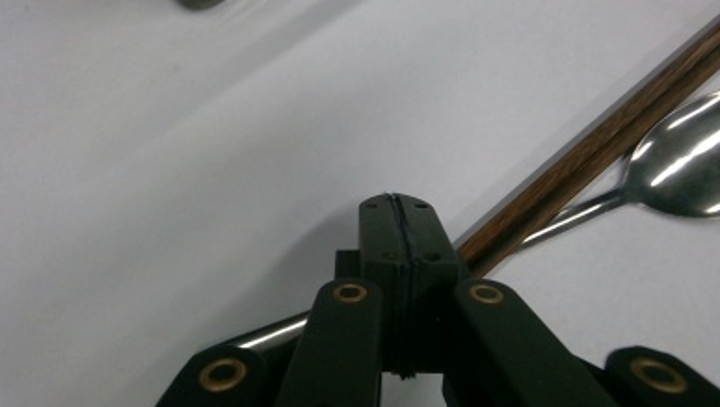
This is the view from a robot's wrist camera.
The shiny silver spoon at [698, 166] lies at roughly 12cm from the camera.
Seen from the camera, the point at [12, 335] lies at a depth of 11cm.
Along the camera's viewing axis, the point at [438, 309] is 7cm out.
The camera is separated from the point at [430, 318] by 7cm.
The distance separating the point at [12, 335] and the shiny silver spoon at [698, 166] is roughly 20cm.
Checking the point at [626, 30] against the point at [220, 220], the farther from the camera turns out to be the point at [626, 30].
